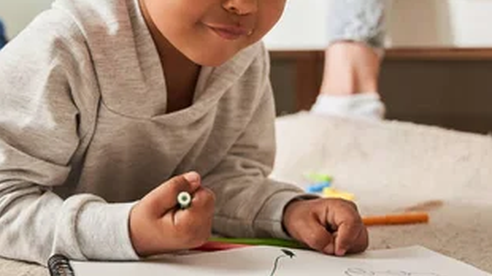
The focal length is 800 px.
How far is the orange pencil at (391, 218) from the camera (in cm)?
79.1
